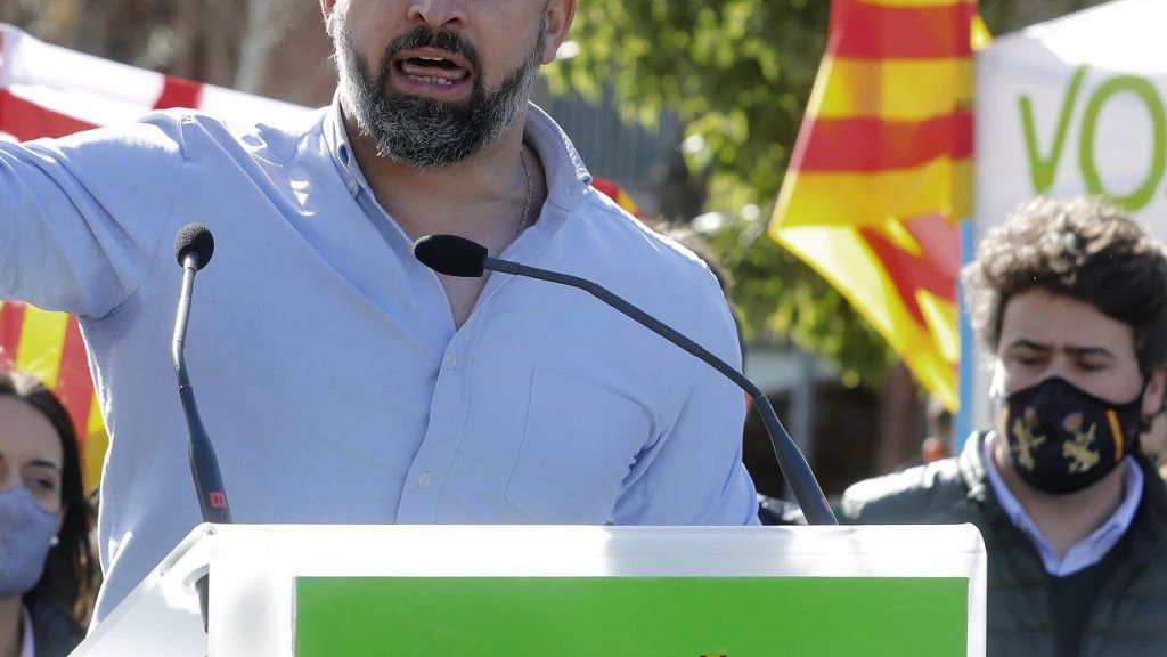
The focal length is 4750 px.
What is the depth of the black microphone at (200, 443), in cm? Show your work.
Edges: (188, 225), (205, 521)
Real size parallel to the image plane: about 26.5 cm
Apparent size = sqrt((205 - 188)^2 + (521 - 225)^2) = 296 px
Depth = focal length * real size / apparent size = 4750 * 26.5 / 296 = 425.3 cm
